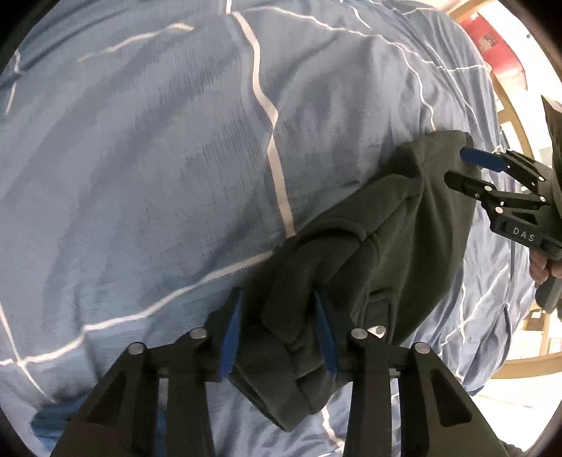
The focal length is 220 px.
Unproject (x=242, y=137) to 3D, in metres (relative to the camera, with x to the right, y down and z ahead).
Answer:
(-0.026, -0.071, 0.138)

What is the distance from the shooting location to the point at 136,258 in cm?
11.4

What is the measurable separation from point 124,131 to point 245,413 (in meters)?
0.246

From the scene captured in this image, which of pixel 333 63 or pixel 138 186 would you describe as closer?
pixel 138 186

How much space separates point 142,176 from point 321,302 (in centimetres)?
12.9

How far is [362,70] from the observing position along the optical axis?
7.19 inches

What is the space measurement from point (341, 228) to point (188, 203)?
0.096m

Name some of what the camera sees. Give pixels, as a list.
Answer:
- red box (492,46)

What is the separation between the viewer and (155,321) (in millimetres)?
125

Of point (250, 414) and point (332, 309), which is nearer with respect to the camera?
point (332, 309)

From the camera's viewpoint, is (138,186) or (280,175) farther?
(280,175)

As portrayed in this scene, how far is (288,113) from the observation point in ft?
0.498

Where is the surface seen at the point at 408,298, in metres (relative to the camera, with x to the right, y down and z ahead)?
(0.126, 0.059, 0.179)

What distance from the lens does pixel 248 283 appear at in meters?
0.147

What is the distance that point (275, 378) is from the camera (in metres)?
0.102

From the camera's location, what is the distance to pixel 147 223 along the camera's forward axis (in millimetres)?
116

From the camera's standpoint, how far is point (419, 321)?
175mm

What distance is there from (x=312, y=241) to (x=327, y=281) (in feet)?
0.082
